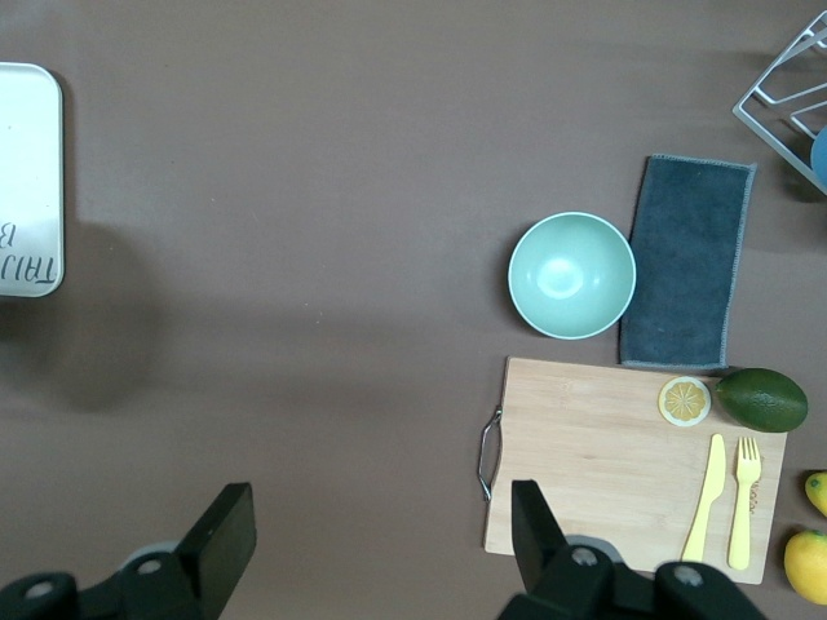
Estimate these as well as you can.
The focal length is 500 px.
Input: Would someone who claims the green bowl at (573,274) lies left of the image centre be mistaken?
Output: yes
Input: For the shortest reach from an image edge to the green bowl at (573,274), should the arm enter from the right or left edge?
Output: right
